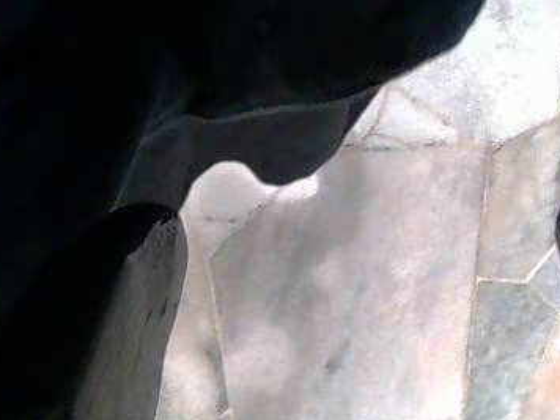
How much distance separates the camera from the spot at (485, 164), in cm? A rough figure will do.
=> 64
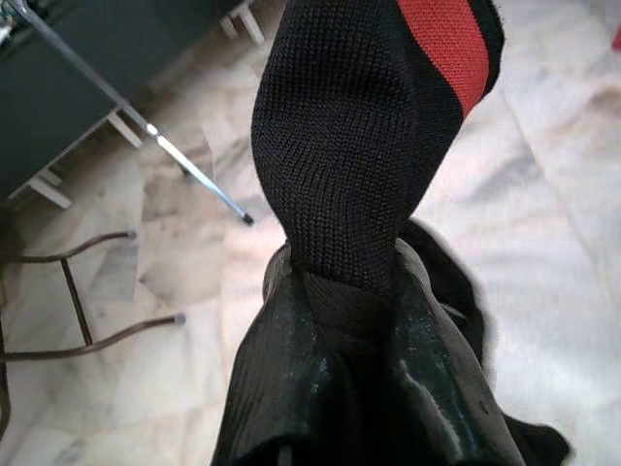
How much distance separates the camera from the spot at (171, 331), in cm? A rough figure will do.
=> 104
